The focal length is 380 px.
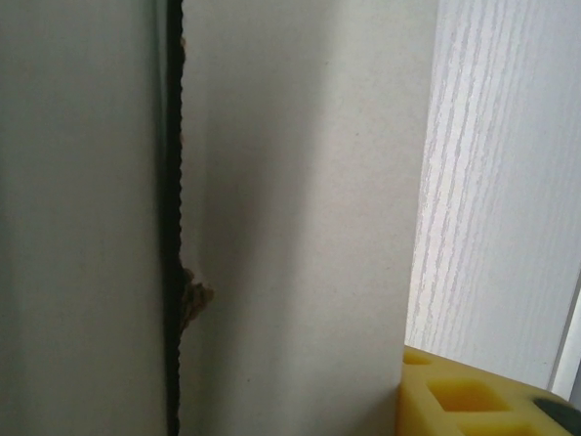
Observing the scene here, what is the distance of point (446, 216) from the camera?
0.544ft

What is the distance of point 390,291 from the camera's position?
0.217 feet

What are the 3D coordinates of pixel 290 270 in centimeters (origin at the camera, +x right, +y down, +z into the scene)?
(0.0, 0.9, 6.4)

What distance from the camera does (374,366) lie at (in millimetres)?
67

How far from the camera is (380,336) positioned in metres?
0.07

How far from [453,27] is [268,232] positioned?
0.14 meters

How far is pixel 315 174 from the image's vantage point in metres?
0.06

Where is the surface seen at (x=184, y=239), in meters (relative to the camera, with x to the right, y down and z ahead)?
(-0.017, 0.003, 0.061)

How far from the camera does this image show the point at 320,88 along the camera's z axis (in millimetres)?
62

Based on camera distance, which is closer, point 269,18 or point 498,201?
point 269,18

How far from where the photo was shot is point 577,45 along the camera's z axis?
0.520ft

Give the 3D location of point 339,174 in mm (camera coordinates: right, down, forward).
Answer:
(8, -7, 63)

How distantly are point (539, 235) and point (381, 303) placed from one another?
0.14 meters

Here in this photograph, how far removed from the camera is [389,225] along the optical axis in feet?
0.21

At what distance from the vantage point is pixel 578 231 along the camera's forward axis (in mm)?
167

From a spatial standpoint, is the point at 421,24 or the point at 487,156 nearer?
the point at 421,24

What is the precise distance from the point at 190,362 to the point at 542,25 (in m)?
0.18

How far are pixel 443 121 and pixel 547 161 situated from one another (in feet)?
0.16

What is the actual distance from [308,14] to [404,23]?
0.052ft
